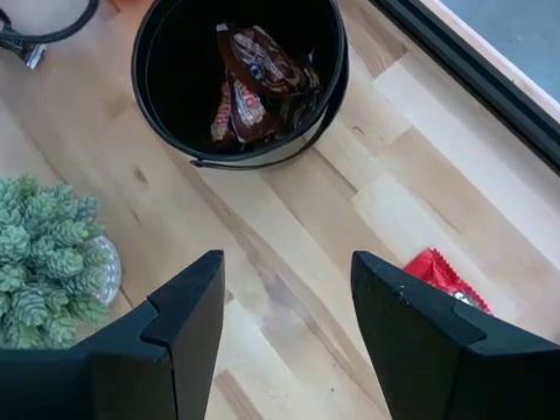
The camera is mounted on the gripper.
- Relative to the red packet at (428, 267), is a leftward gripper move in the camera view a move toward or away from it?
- away from
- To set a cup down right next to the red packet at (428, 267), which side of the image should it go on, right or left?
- right
